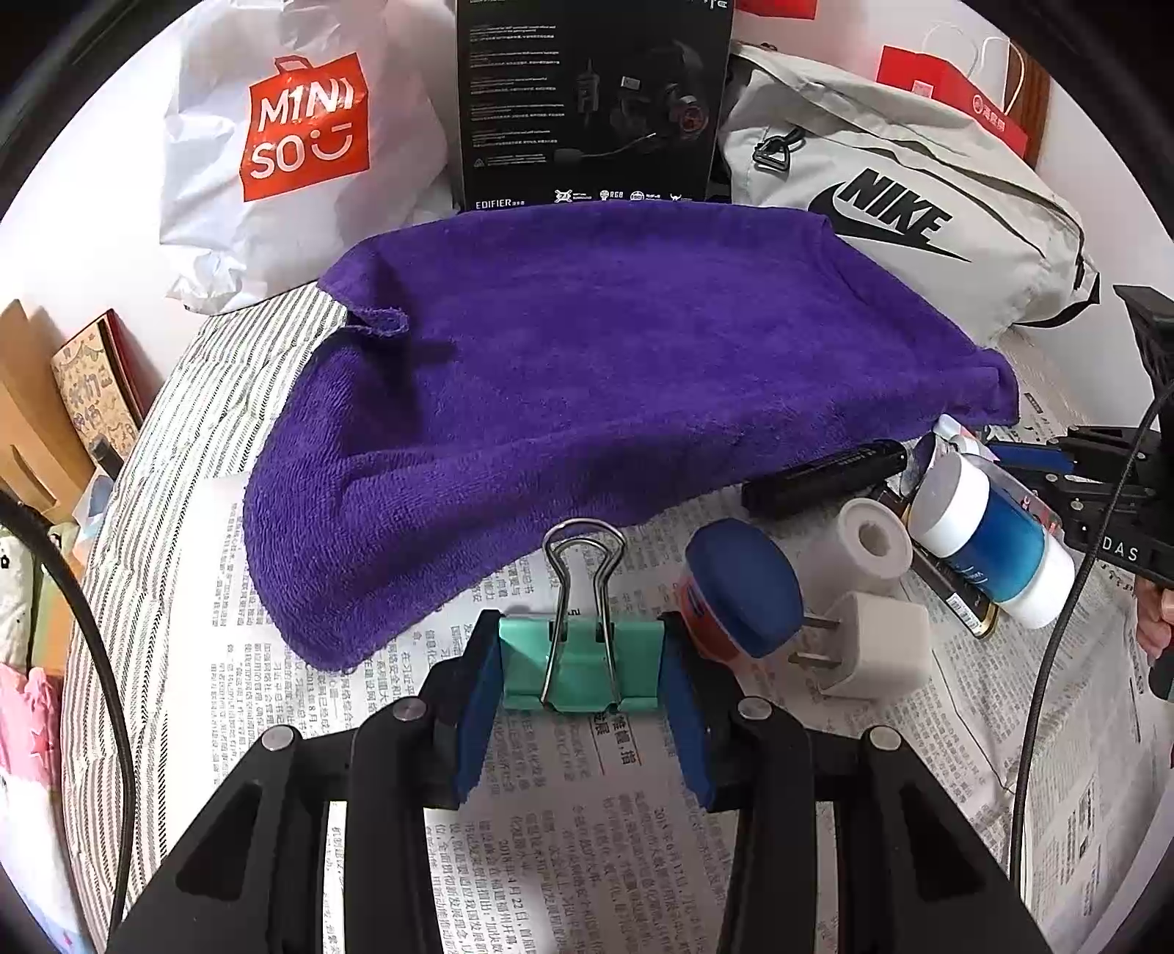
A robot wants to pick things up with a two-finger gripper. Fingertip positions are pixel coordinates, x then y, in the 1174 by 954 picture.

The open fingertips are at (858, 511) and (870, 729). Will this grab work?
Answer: Yes

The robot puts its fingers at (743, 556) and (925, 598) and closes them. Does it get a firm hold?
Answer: No

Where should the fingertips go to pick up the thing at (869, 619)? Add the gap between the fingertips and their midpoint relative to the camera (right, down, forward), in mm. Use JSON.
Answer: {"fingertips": [[768, 517], [927, 723]], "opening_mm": 90, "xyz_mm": [86, 35, 119]}

